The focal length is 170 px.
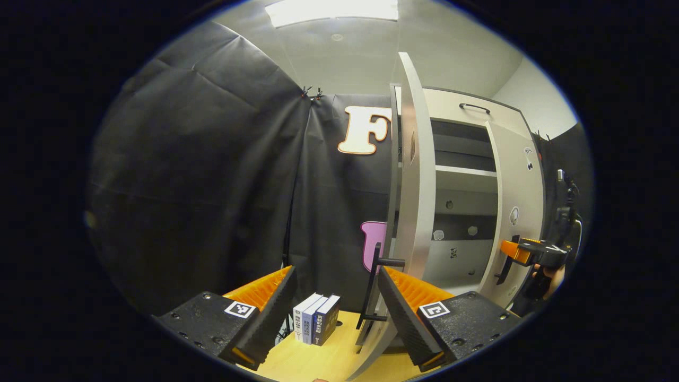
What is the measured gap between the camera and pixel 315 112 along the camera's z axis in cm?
78.6

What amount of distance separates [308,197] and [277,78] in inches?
22.68

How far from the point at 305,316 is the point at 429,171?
25.38 inches

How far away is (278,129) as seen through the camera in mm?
557

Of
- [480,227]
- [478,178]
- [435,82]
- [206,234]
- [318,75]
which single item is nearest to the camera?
[206,234]

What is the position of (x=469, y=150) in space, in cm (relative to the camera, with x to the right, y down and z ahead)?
(53.0, -19.7, 51.2)

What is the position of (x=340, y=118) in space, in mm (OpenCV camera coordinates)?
(11, -413, 745)

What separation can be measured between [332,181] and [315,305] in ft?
1.906

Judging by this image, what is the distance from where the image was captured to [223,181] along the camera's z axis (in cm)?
36.5

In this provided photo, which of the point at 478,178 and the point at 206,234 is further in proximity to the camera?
the point at 478,178

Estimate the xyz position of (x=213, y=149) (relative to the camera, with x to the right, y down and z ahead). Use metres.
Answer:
(-0.296, -0.120, 0.308)

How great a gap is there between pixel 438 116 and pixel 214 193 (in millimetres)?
640

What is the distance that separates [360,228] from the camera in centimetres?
68.0

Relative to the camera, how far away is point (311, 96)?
821mm

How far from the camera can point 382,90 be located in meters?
1.580

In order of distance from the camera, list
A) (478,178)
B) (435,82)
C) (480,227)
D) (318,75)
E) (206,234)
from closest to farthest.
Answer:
1. (206,234)
2. (478,178)
3. (480,227)
4. (435,82)
5. (318,75)

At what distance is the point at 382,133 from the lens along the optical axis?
2.225 feet

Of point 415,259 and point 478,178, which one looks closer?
point 415,259

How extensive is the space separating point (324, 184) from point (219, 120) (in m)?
0.512

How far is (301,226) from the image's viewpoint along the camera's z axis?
2.332 ft

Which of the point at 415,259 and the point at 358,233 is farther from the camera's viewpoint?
the point at 358,233

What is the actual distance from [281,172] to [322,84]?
5.563ft

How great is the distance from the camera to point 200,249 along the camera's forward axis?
11.67 inches
